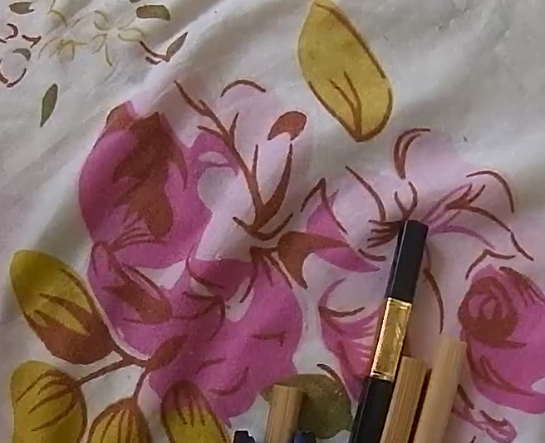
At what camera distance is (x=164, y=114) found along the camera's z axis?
0.463ft

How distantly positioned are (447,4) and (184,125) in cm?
9.3

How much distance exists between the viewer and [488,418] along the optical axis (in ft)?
0.392

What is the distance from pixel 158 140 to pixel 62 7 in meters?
0.067

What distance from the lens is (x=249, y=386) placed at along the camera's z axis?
0.402 ft

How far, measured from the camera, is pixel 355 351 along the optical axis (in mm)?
125

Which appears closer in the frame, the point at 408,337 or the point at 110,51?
the point at 408,337

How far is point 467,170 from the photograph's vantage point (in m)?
0.137

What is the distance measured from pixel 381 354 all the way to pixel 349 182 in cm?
4.6

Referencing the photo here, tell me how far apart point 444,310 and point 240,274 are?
5.4 cm

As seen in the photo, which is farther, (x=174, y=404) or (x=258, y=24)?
(x=258, y=24)

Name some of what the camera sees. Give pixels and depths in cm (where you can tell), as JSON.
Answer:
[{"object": "floral tablecloth", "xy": [110, 30], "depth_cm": 15.1}, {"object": "gold band", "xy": [394, 322]}]

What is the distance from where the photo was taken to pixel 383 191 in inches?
5.31

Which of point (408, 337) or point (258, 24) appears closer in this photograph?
point (408, 337)

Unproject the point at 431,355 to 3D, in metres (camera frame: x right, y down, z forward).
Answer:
(0.041, 0.033, 0.124)

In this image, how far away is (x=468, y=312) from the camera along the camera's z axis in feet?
0.416

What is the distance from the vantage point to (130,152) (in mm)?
138

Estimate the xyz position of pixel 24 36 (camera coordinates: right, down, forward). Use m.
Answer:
(-0.082, -0.066, 0.152)
